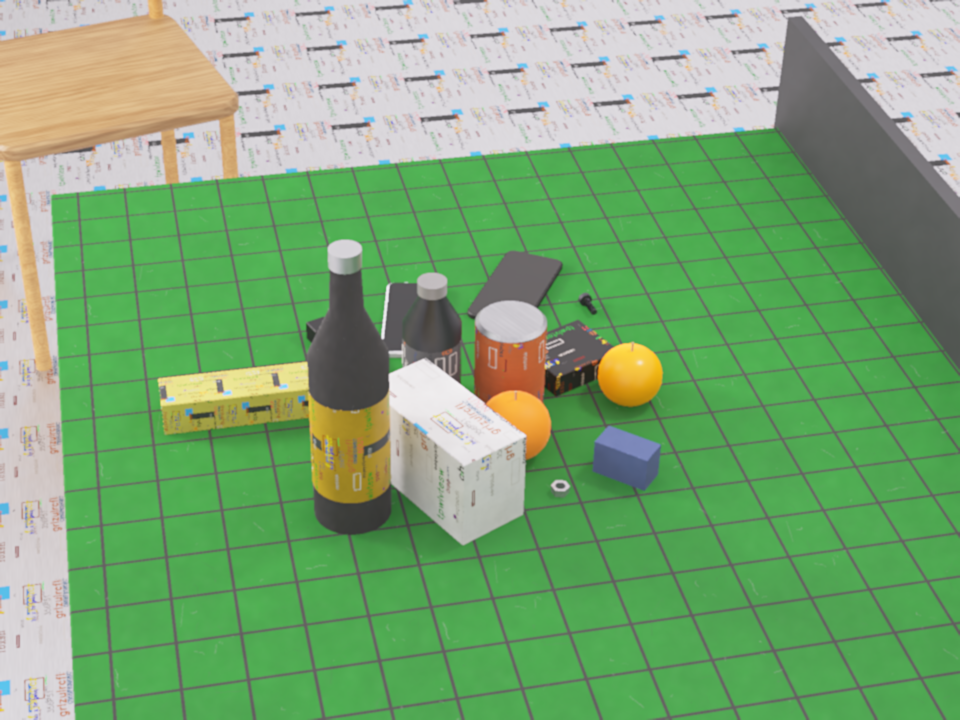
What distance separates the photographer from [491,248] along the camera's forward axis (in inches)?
83.75

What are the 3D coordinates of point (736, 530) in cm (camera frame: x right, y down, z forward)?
(25.0, 16.6, 171.4)

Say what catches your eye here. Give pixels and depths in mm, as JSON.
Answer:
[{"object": "block", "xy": [626, 458], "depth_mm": 1750}]

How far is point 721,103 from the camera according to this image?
4.099 metres

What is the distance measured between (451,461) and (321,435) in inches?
4.87

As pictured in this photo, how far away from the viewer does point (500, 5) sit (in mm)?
4522

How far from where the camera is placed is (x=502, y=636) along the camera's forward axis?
5.216 ft

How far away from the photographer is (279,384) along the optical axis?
1831mm

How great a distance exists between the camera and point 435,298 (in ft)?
5.766

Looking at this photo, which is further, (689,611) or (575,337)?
(575,337)

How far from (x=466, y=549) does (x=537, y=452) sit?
14.6 cm

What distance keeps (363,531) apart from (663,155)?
84.0 cm

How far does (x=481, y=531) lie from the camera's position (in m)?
1.696

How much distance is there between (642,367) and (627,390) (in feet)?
0.094

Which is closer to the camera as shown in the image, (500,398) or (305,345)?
(500,398)

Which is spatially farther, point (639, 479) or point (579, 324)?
point (579, 324)

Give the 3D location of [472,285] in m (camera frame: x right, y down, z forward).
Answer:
(-0.009, -0.087, 2.060)

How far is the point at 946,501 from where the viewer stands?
1755 millimetres
